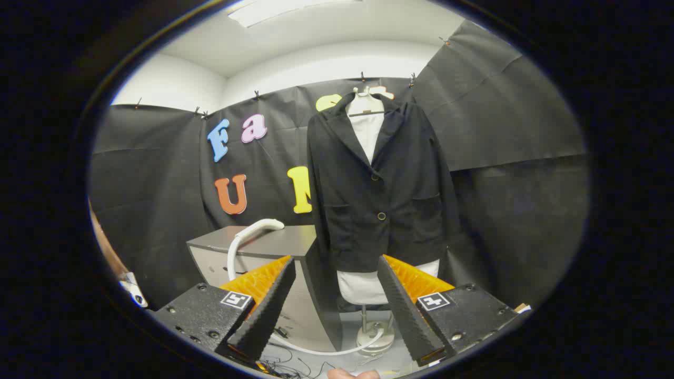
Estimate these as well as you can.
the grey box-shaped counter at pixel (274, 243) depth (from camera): 0.519 meters
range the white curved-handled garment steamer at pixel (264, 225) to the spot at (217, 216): 0.761 meters
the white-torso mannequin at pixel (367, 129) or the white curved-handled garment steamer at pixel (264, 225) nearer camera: The white-torso mannequin
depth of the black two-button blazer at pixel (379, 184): 0.486 meters
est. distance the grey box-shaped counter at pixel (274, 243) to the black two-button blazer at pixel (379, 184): 0.407 meters
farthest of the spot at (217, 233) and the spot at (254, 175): The spot at (254, 175)
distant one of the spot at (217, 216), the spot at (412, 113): The spot at (217, 216)
